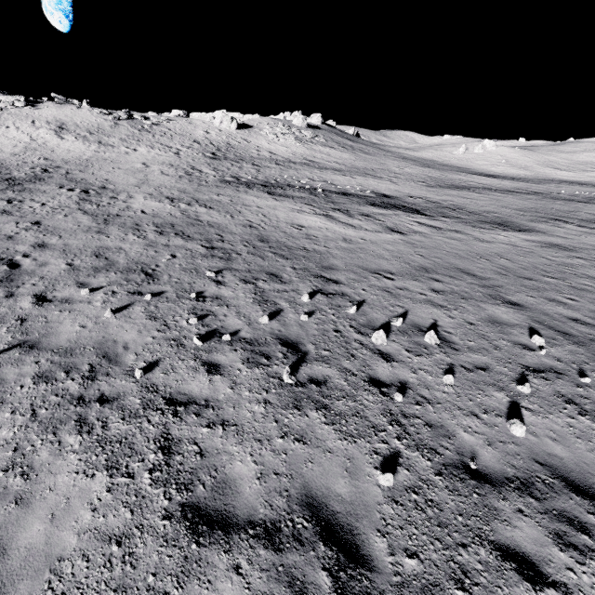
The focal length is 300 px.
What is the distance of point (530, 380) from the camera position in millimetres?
6941

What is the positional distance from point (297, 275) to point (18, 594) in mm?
9279

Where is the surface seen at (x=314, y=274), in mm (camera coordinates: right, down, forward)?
(648, -858, 11211)

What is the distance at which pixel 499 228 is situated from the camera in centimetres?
1973

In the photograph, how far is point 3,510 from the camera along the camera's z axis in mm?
3959

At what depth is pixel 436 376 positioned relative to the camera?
6.82 metres

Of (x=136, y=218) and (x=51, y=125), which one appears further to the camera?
(x=51, y=125)

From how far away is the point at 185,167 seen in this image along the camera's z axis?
100ft

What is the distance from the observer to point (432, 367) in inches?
279

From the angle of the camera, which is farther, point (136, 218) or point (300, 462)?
point (136, 218)

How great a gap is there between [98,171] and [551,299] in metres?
31.7

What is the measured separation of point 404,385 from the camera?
652cm

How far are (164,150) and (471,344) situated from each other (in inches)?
1593

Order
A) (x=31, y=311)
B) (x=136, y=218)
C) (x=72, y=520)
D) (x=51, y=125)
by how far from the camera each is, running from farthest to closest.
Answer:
1. (x=51, y=125)
2. (x=136, y=218)
3. (x=31, y=311)
4. (x=72, y=520)

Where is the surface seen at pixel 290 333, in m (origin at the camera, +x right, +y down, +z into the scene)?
(-0.18, 0.95, 7.87)

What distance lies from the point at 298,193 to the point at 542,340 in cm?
2042

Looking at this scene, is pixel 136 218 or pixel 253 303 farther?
pixel 136 218

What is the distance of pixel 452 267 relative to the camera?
1297 cm

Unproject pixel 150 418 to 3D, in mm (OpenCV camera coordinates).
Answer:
(-2637, 2171, 5324)

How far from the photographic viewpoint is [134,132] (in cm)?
4066

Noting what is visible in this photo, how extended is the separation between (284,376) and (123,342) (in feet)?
13.1

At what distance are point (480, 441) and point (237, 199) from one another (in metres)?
19.8

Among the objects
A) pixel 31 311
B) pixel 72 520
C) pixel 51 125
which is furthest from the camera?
pixel 51 125
